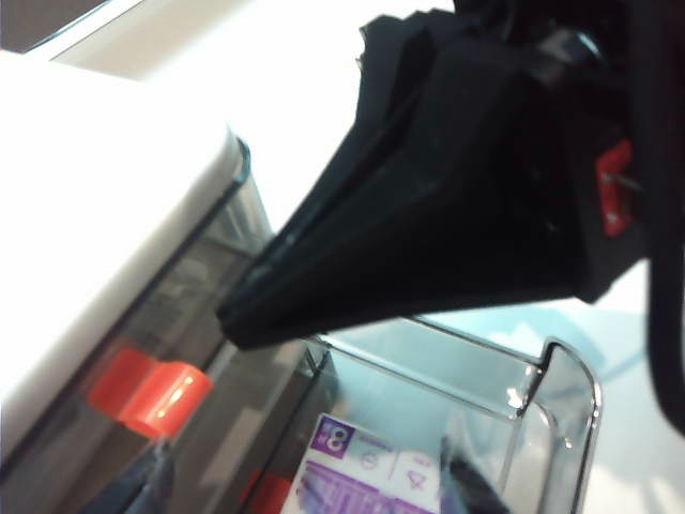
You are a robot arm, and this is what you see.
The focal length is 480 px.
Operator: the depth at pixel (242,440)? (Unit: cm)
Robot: approx. 19.3 centimetres
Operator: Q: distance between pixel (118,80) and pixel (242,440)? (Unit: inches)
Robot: approx. 5.4 inches
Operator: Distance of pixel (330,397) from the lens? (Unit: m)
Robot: approx. 0.240 metres
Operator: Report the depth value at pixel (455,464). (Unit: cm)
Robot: approx. 8.8 centimetres
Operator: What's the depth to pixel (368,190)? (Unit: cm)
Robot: approx. 10.2 centimetres
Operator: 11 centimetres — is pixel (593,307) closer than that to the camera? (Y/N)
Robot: N
